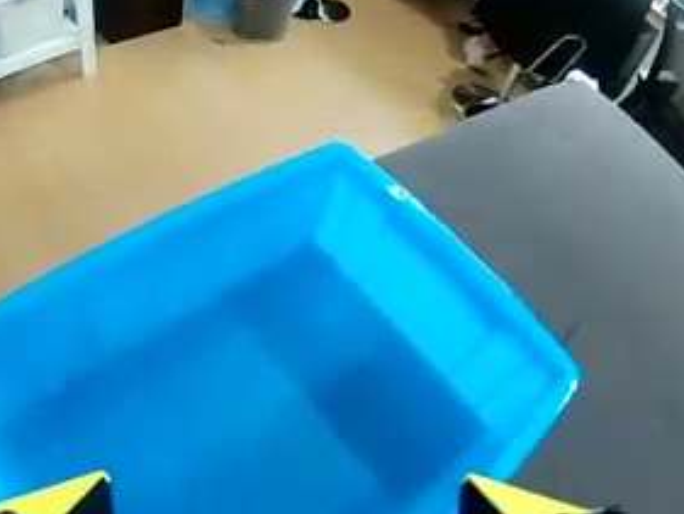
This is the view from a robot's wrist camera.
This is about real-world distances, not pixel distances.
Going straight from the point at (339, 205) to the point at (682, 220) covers 42 centimeters.
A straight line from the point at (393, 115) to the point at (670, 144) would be 91 centimeters long.
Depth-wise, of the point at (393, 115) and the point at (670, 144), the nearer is the point at (670, 144).
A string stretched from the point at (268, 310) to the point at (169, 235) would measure 8 centimeters.
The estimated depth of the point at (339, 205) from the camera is 28 centimeters.
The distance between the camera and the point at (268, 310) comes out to 27 centimeters.
